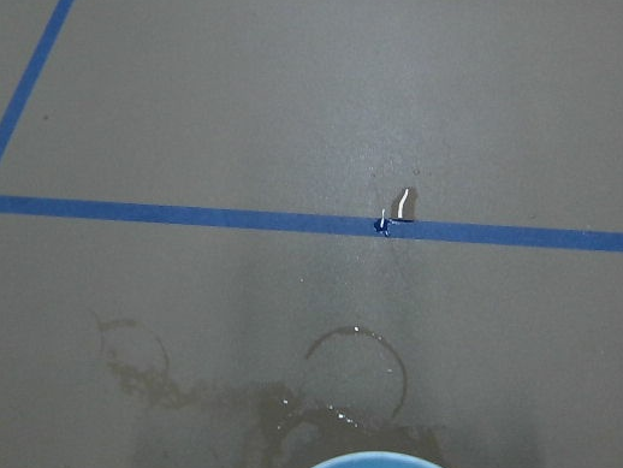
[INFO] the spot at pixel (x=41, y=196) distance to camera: 28.9cm
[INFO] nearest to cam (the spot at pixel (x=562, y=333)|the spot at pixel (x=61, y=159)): The spot at pixel (x=562, y=333)
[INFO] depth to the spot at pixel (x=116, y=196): 28.7cm
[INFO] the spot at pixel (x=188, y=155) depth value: 29.8cm
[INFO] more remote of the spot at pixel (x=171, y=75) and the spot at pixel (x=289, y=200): The spot at pixel (x=171, y=75)
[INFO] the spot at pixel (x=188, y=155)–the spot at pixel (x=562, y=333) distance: 20.3cm
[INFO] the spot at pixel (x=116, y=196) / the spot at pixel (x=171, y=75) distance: 8.6cm
